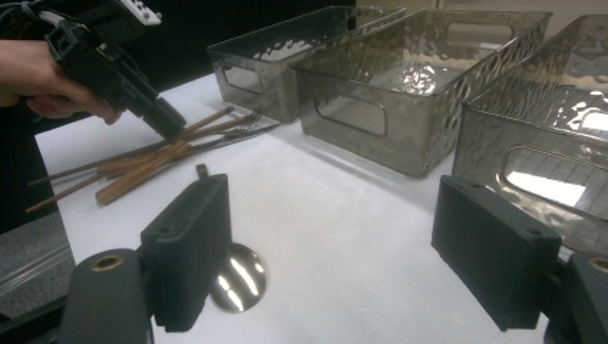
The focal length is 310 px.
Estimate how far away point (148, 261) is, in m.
0.06
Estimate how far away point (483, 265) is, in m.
0.08
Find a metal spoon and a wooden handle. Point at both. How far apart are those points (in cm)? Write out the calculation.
Metal spoon: pixel (240, 287), depth: about 20.3 cm
Wooden handle: pixel (139, 175), depth: about 30.4 cm
Offset in the image plane: about 13.9 cm
Depth offset = 30.4 - 20.3 = 10.1 cm
Straight-line distance = sqrt(offset in the image plane^2 + depth offset^2) = sqrt(13.9^2 + 10.1^2) = 17.2 cm
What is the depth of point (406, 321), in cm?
17.3
